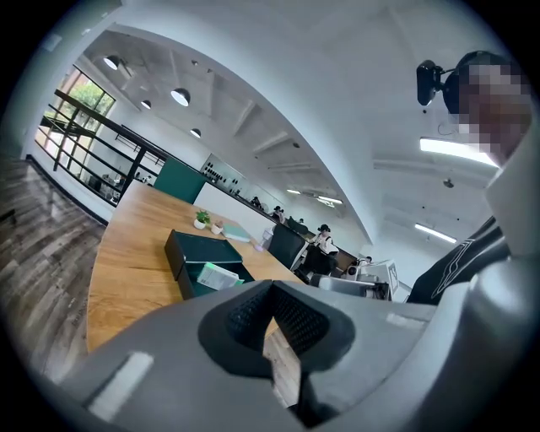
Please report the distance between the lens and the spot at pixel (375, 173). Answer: 2.58 m.
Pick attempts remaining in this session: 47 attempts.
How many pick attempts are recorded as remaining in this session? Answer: 47 attempts.
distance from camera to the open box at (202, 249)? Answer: 0.38 m.
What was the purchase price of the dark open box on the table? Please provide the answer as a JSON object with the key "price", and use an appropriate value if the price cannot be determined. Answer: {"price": "cannot be determined from the photo"}
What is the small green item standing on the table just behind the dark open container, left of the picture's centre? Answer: A small potted plant.
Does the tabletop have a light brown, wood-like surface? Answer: Yes, the tabletop has a light brown, wood-like surface.
